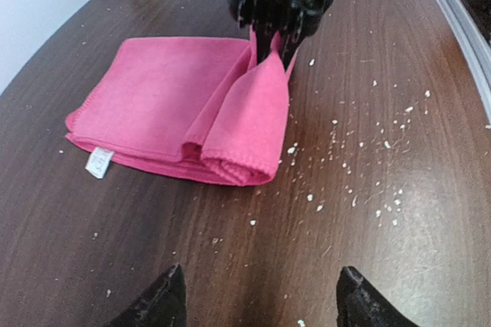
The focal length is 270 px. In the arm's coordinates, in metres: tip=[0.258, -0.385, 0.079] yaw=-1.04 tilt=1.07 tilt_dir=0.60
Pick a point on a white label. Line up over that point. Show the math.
White label: pixel (97, 165)
Where the gripper would land: (274, 295)
Offset right in the image ≈ -0.154 m
Offset up in the image ≈ 0.096 m
Image right, in the arm's axes = (cos(yaw), sin(yaw)) = (cos(-1.04), sin(-1.04)) = (0.506, -0.862)
Image up, in the arm's axes = (-sin(yaw), cos(yaw)) = (0.862, 0.506)
Move = offset right * image right + offset up * image up = -0.154 * (0.506, -0.862) + 0.096 * (0.862, 0.506) = (0.005, 0.181) m
Goal = tip + move = (0.258, -0.385) + (0.005, 0.181) = (0.263, -0.204) m
Length of the move = sqrt(0.005^2 + 0.181^2) = 0.181 m
Lined up already (within 0.02 m)? 0.181 >= 0.02, so no
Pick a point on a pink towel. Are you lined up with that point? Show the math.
Pink towel: pixel (183, 108)
Where the gripper would land: (274, 295)
Offset right in the image ≈ -0.074 m
Offset up in the image ≈ 0.145 m
Image right, in the arm's axes = (cos(yaw), sin(yaw)) = (cos(-1.04), sin(-1.04)) = (0.506, -0.862)
Image up, in the arm's axes = (-sin(yaw), cos(yaw)) = (0.862, 0.506)
Move = offset right * image right + offset up * image up = -0.074 * (0.506, -0.862) + 0.145 * (0.862, 0.506) = (0.088, 0.137) m
Goal = tip + move = (0.258, -0.385) + (0.088, 0.137) = (0.346, -0.248) m
Length of the move = sqrt(0.088^2 + 0.137^2) = 0.163 m
Lined up (within 0.02 m)? 0.163 >= 0.02, so no
